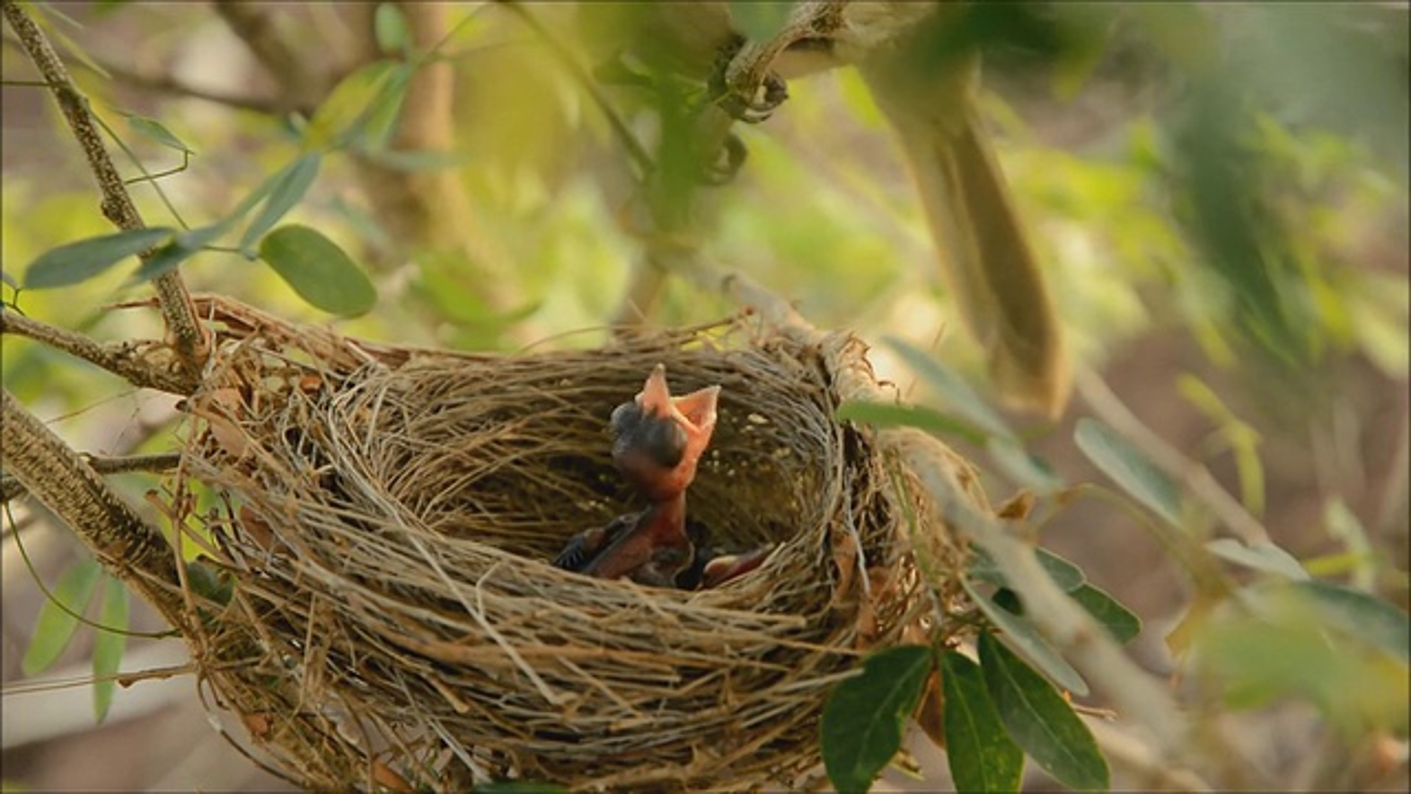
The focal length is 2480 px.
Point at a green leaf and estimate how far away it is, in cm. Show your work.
Location: (91, 256)
Edges: (25, 279), (175, 230)
Span in pixels = sqrt((175 - 25)^2 + (279 - 230)^2) = 158 px
Actual span: about 2.6 cm
Depth = focal length * actual span / span in pixels = 2480 * 2.6 / 158 = 40.8 cm
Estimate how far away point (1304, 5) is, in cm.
27.4
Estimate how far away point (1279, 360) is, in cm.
28.2
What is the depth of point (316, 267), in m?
0.479
